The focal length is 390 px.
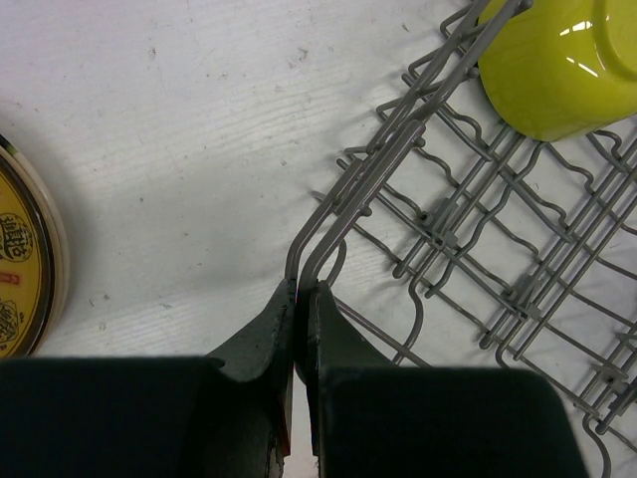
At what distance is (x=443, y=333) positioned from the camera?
10.01 inches

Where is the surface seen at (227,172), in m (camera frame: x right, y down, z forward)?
(-0.052, -0.037, 0.205)

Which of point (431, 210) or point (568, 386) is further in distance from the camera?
point (568, 386)

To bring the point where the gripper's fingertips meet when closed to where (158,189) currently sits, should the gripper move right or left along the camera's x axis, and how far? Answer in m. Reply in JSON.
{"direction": "left", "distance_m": 0.077}

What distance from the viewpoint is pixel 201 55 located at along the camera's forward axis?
0.630 feet

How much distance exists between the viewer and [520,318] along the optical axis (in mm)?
262

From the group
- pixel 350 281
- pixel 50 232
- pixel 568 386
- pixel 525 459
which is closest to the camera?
pixel 525 459

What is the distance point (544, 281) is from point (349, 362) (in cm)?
23.4

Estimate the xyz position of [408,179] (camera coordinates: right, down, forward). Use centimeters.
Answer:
(4.9, -3.7, 22.8)

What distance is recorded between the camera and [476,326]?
0.26 m

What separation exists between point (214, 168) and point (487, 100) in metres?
0.16

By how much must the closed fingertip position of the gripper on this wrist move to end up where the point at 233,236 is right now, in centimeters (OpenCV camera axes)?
(-4.2, -2.7, 6.4)

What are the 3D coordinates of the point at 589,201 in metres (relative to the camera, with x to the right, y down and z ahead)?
(0.178, -0.027, 0.258)

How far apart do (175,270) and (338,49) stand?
0.15 metres

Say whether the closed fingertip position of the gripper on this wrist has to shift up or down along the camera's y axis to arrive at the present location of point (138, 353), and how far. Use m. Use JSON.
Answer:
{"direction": "down", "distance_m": 0.037}

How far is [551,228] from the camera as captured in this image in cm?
25.6

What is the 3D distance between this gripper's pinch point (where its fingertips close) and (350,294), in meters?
0.09

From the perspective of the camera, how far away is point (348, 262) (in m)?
0.23

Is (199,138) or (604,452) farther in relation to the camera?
(604,452)

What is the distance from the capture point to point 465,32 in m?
0.21

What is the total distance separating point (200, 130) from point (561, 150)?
0.731 ft

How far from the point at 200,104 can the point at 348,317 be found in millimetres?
145

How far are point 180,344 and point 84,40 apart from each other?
0.523ft

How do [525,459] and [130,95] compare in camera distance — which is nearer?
[525,459]

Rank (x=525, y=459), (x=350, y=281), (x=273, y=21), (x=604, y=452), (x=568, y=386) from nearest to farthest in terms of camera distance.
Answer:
(x=525, y=459) < (x=273, y=21) < (x=350, y=281) < (x=568, y=386) < (x=604, y=452)

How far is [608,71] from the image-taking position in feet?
0.58

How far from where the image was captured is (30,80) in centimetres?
17.8
